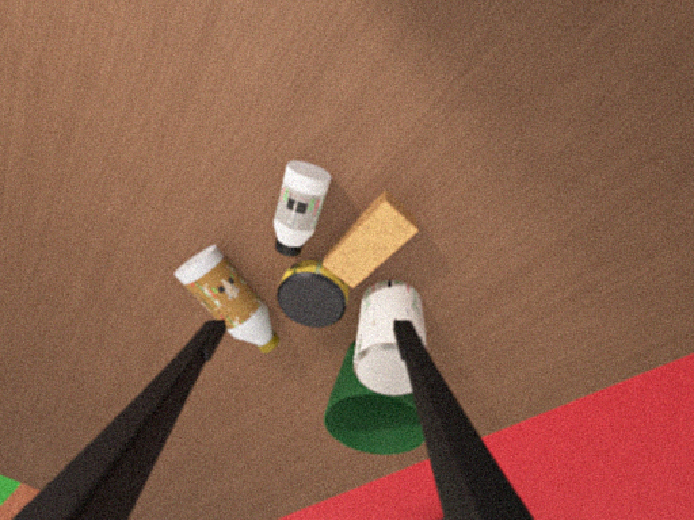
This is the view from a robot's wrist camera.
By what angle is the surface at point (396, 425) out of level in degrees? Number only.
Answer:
82
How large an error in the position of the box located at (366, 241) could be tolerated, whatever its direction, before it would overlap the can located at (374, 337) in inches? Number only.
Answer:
1
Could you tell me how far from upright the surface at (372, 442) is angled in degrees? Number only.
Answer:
6
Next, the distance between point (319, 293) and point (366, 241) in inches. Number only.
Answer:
3
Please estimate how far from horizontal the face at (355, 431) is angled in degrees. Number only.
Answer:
83
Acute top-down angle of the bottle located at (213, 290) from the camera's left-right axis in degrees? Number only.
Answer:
61
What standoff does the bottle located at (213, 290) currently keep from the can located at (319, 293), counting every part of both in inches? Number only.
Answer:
1
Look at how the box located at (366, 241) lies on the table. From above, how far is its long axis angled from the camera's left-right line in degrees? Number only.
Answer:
50
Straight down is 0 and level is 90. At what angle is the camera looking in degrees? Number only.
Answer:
32
